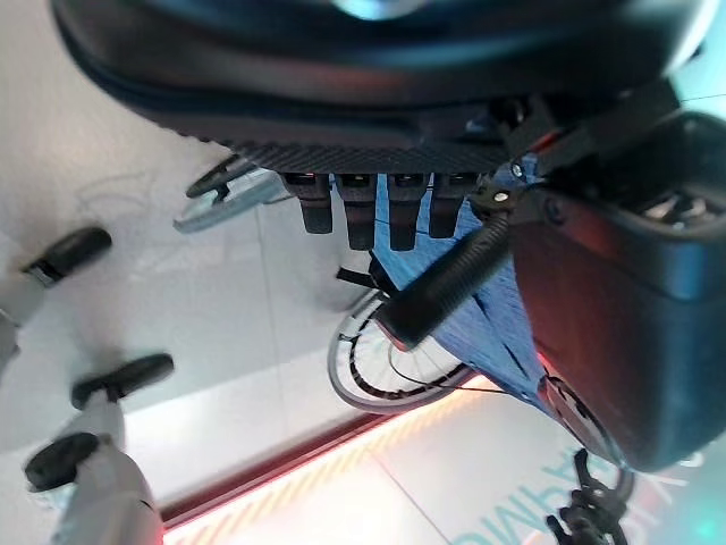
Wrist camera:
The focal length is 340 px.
The estimated depth of point (248, 344) from the camera is 900 millimetres.
The picture puts point (288, 475) at a depth of 1031 millimetres.
Of point (410, 463) and point (540, 298), the camera is farther from point (410, 463).
The depth of point (70, 235) is 637 millimetres.
Looking at point (91, 168) and point (275, 403), the camera sits closer to point (91, 168).
Point (540, 298) lies at a distance from point (410, 463) of about 1121 millimetres.
